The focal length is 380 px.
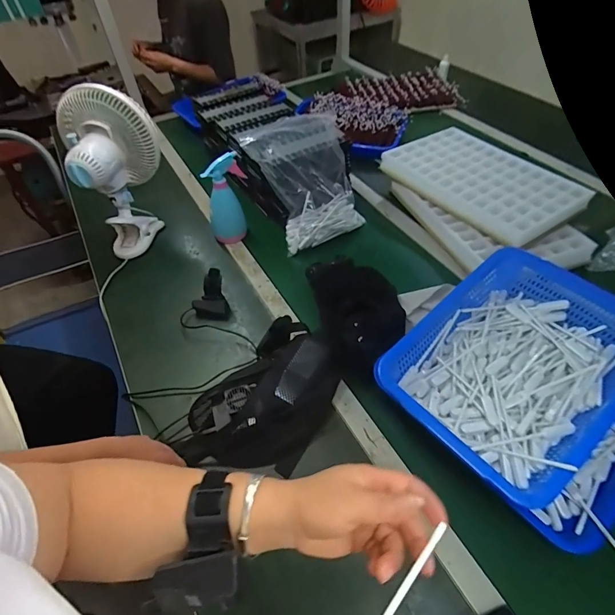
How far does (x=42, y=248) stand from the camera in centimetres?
144.7

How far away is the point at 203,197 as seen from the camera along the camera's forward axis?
116.4 cm

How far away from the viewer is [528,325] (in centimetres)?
63.1

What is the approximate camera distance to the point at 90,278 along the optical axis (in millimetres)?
2002

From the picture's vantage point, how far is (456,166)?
94.1 centimetres

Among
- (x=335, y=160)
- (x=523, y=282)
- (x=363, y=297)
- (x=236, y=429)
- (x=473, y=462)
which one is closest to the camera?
(x=473, y=462)

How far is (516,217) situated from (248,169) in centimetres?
62.3

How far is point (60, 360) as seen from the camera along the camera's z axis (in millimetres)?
777

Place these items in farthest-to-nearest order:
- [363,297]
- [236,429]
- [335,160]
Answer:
[335,160] → [363,297] → [236,429]

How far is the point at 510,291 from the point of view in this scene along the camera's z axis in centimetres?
68.2

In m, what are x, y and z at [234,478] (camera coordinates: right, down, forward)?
(-0.063, 0.148, 0.331)

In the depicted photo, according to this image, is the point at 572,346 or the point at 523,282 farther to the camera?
the point at 523,282

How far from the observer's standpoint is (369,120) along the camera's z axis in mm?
1157

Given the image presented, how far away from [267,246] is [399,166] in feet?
1.344

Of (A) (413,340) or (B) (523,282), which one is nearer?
(A) (413,340)

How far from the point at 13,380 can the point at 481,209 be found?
0.984 metres

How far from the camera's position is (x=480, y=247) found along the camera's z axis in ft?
2.666

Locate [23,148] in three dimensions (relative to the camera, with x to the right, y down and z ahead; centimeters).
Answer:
(-109.2, -61.3, 147.5)

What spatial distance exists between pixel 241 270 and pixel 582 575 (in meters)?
0.811

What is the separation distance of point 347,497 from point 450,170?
33.60 inches

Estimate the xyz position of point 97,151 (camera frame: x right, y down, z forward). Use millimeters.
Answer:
(-448, -332, 818)

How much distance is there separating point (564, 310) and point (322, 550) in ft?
1.800

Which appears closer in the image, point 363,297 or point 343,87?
point 363,297
